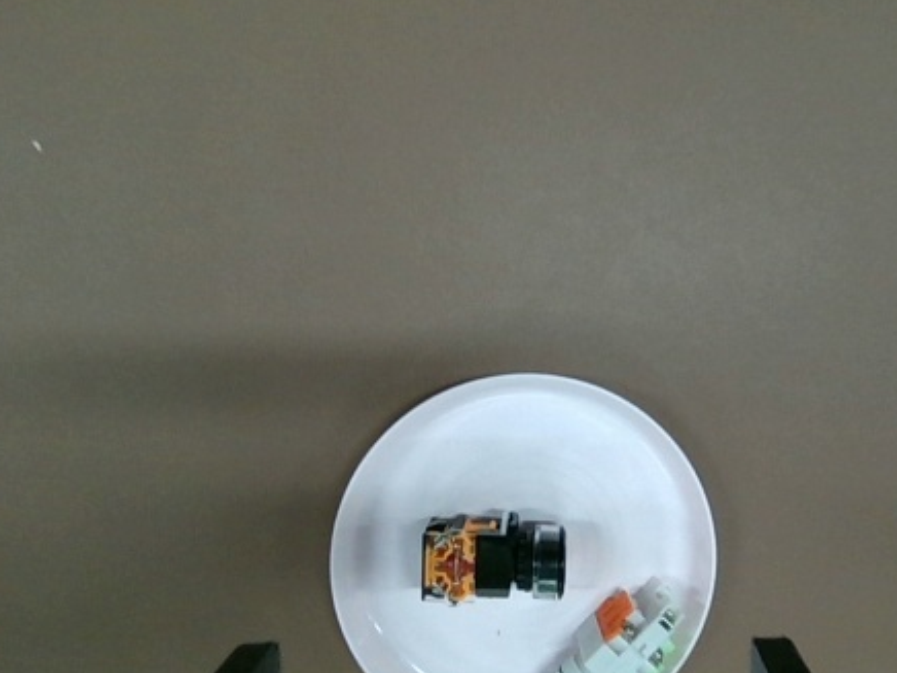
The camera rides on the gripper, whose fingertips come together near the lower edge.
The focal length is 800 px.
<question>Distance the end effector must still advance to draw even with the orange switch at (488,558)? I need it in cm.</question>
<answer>around 19.6 centimeters</answer>
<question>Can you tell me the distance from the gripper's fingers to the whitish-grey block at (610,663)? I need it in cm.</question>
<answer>around 22.2 centimeters</answer>
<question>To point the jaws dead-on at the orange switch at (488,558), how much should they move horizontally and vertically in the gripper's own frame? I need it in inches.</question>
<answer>left: 0.9 inches, then down: 2.0 inches</answer>
